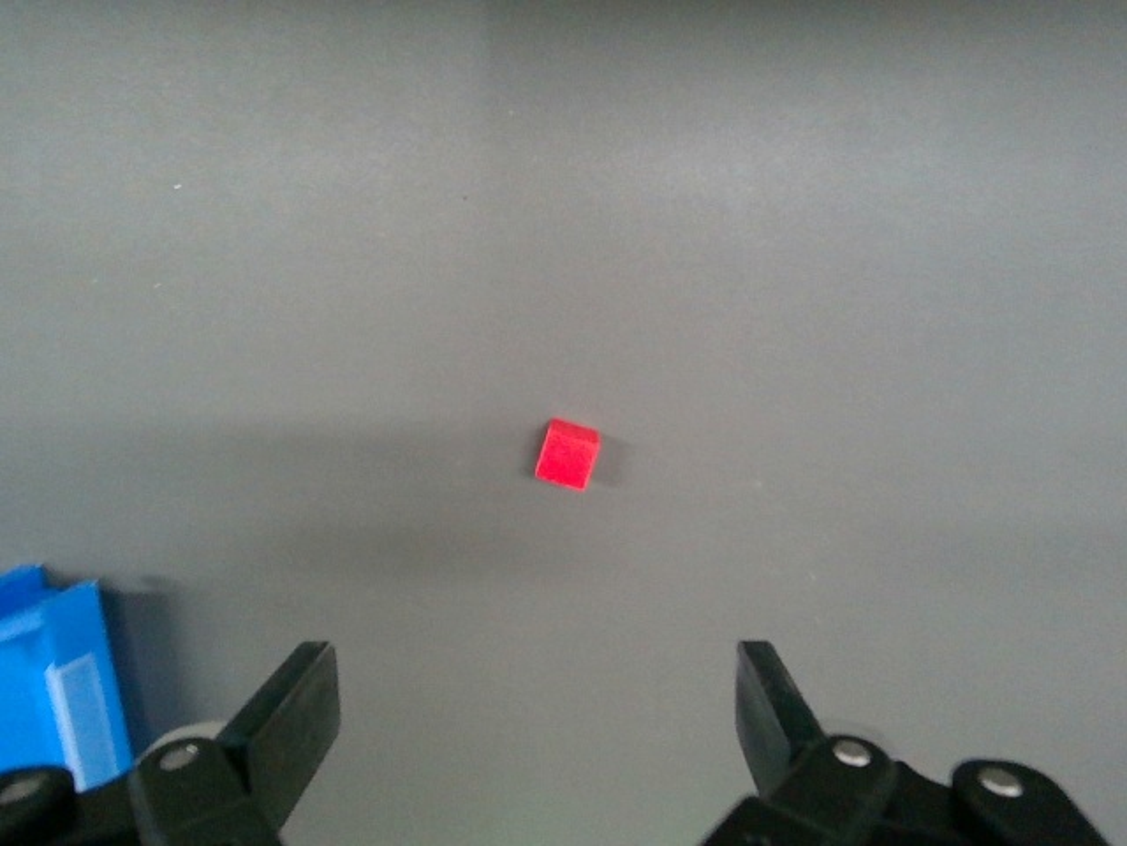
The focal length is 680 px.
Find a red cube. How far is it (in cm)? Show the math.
Pixel: (569, 453)
Edges: (560, 483), (576, 426)
Span in pixels = sqrt((576 - 560)^2 + (483 - 426)^2) = 59 px
Physical span ≈ 4.2 cm
Distance from the camera = focal length * physical span / span in pixels = 680 * 4.2 / 59 = 48.4 cm
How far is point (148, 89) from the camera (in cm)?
44.9
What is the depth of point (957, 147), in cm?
44.4
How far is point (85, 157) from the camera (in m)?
0.460
